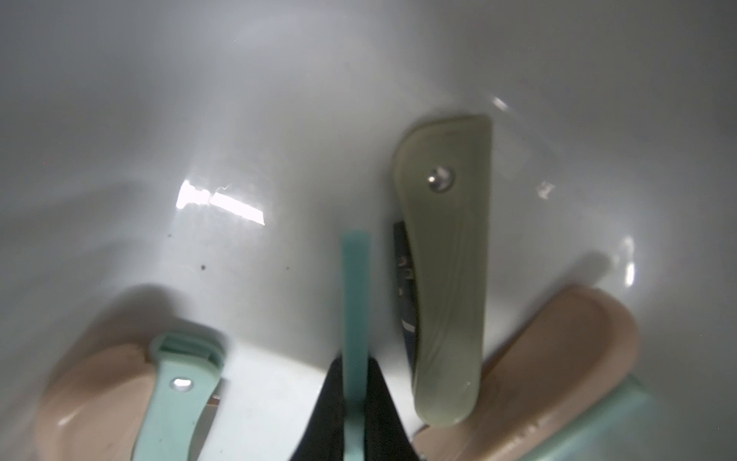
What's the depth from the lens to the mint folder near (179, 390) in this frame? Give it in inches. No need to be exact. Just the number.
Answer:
3
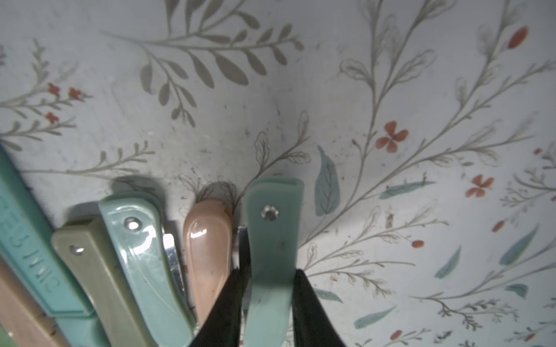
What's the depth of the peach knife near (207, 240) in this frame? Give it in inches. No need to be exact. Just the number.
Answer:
3
